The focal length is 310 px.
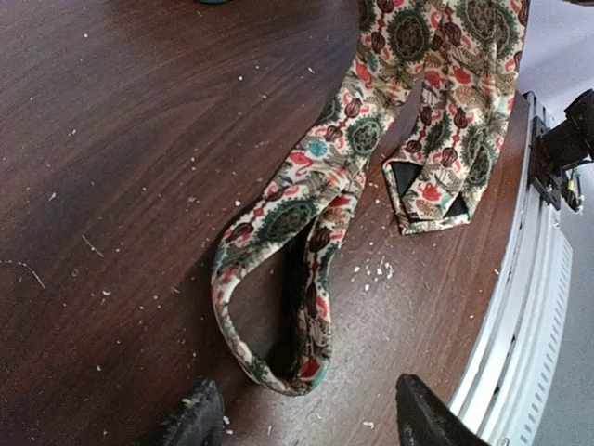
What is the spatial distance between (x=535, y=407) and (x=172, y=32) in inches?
18.56

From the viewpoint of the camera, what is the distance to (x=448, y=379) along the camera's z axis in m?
0.190

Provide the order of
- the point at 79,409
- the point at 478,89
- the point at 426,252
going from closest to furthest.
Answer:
the point at 79,409 < the point at 478,89 < the point at 426,252

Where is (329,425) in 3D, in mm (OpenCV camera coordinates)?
(14, 109, 154)

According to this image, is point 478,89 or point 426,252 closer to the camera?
point 478,89

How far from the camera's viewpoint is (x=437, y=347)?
19.6 cm

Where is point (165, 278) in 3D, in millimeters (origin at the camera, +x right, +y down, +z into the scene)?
(-75, 25, 154)

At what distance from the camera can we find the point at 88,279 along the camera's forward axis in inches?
5.42

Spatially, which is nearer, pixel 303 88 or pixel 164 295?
pixel 164 295

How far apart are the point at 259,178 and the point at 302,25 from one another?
0.197 metres

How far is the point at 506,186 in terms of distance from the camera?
0.980 ft

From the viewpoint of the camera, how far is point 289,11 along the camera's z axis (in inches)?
10.94

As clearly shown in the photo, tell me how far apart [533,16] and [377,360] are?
62.5 cm

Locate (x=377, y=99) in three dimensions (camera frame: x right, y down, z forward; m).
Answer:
(0.053, -0.097, 0.212)

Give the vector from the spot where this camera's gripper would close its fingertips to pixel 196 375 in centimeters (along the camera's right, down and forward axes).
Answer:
(-5.7, 2.1, 4.8)

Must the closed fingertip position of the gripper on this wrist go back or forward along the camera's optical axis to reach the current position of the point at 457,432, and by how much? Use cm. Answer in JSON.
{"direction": "back", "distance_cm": 3.6}

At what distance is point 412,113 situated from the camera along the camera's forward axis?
0.275 metres

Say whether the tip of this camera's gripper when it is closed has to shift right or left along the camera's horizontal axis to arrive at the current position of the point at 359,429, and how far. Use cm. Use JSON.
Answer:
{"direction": "right", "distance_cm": 3.1}

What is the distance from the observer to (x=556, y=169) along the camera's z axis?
0.344 meters

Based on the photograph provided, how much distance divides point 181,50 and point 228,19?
6.8 cm

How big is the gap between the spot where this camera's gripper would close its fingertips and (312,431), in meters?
0.081

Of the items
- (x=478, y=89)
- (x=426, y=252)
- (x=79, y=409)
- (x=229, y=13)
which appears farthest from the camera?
(x=229, y=13)

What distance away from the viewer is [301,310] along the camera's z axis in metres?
0.157

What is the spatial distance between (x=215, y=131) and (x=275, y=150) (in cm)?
4.2

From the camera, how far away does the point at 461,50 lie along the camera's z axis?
166mm

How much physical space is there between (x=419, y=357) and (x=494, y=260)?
0.126m

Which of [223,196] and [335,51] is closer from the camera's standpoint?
[223,196]
